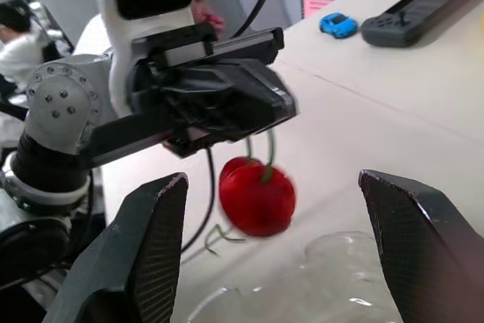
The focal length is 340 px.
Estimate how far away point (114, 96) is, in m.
0.18
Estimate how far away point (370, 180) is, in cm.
9.8
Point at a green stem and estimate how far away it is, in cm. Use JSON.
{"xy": [267, 175], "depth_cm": 14.8}
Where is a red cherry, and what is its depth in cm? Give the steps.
Location: (258, 206)
Edges: (220, 200), (295, 200)
Apparent span = 295 - 220 = 75 px
Real span ≈ 3.3 cm
Distance from the camera = focal length * real span / apparent span = 340 * 3.3 / 75 = 15.0 cm
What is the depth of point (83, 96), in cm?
23.9
